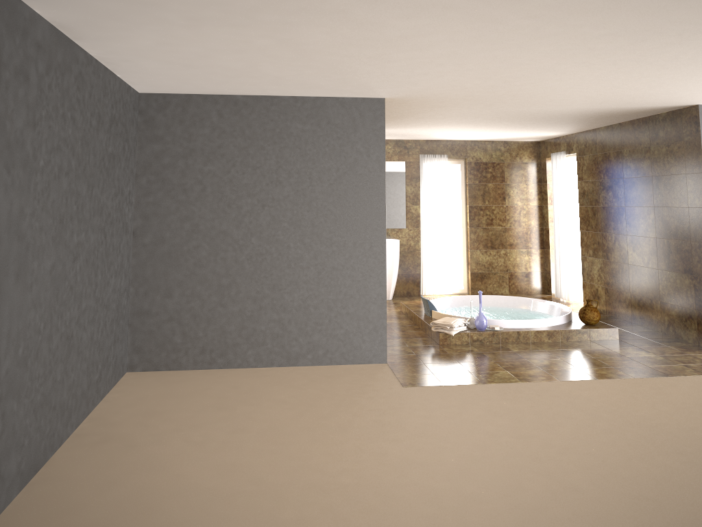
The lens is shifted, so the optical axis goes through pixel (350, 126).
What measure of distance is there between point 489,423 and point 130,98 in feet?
12.6

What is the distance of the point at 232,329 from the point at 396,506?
2782mm

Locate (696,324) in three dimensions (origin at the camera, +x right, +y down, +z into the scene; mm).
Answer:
(3617, 2060, 6197)

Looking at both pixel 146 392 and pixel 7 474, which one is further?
pixel 146 392

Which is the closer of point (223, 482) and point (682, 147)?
point (223, 482)

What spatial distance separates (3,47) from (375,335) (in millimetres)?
4035

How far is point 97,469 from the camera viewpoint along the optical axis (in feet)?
10.9

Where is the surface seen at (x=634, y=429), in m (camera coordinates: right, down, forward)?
(1.87, 1.99, 3.90)

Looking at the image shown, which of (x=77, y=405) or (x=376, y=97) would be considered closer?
(x=77, y=405)

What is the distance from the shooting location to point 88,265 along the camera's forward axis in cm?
411

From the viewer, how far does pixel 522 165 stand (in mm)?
9893

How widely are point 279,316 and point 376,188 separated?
1.48 metres

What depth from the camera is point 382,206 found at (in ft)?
18.6

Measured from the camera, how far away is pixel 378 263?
561 cm

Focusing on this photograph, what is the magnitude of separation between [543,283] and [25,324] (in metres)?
8.32

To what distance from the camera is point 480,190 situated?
976 cm

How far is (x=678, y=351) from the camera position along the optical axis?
19.4 ft

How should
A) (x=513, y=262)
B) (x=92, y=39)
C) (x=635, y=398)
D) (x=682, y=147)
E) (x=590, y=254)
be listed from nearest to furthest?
(x=92, y=39), (x=635, y=398), (x=682, y=147), (x=590, y=254), (x=513, y=262)

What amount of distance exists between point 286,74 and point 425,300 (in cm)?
374

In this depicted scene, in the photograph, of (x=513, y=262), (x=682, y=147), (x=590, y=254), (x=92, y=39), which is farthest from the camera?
(x=513, y=262)

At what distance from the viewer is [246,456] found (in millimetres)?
3493

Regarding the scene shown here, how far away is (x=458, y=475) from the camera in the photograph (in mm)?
3246

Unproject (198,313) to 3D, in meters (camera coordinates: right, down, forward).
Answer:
(-1.38, 1.69, 5.35)
